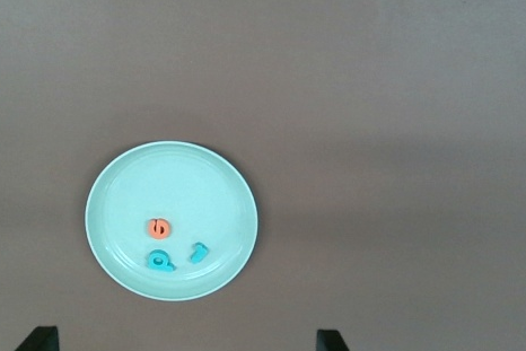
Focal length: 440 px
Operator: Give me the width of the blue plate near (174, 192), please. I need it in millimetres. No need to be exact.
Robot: Best guess: 197 mm.
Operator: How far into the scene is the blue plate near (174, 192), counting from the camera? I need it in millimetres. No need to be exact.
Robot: About 516 mm from the camera.
